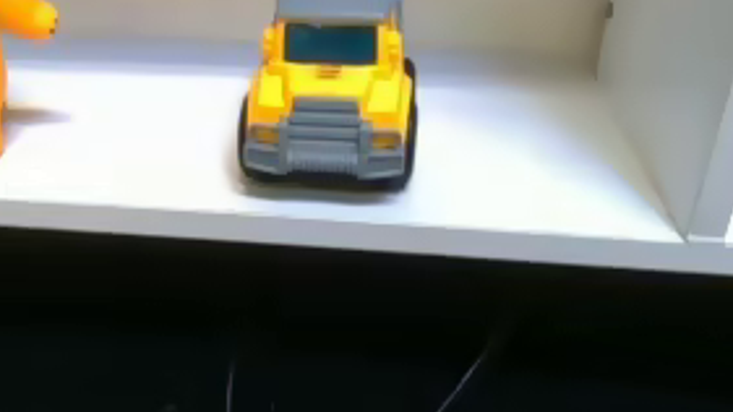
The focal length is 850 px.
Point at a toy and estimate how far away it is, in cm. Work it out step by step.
Position in the image: (327, 116)
Edge pixels: (261, 64), (412, 73)
Size in the image = √((412 − 261)² + (73 − 64)²) = 151 px
True size ≈ 5.3 cm
Distance from the camera = focal length × true size ÷ size in the image = 850 × 5.3 ÷ 151 = 29.8 cm
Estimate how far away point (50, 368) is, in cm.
37.1
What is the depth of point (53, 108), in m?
0.389
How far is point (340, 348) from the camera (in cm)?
38.1
